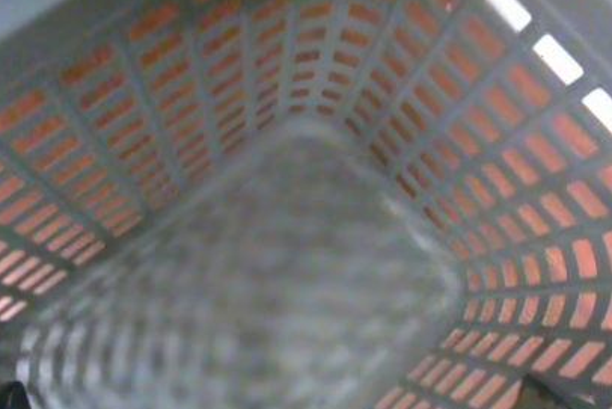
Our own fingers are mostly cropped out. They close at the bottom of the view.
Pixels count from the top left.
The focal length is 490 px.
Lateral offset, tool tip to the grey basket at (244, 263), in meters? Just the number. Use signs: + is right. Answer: -0.028
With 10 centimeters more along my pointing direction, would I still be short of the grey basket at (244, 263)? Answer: Yes.
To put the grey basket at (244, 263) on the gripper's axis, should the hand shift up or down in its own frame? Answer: down
